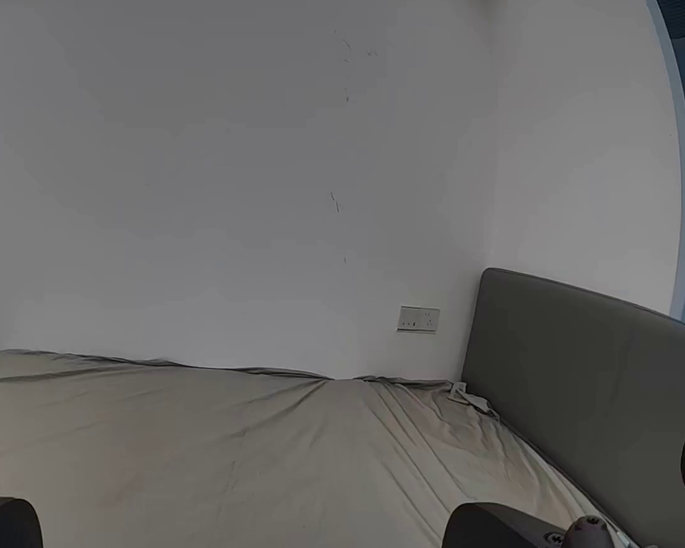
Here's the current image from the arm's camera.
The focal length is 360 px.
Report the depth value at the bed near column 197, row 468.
659mm
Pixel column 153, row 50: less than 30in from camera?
nope
